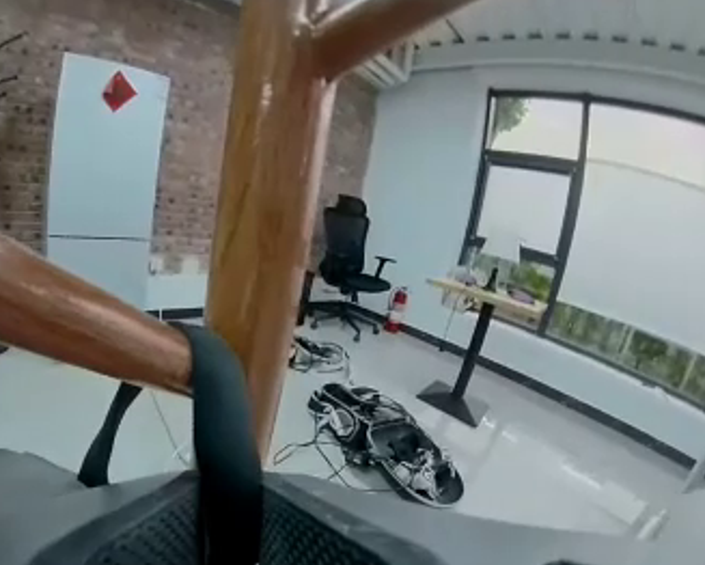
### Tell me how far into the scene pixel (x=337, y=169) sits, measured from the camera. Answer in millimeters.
3214 millimeters

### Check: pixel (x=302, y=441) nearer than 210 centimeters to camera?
yes

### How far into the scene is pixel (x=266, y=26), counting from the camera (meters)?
0.092 meters

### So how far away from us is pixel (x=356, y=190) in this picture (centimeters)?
354.5 centimeters

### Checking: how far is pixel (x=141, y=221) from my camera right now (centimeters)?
129.9 centimeters

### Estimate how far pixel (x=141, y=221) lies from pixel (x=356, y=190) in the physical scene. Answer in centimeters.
255.4 centimeters

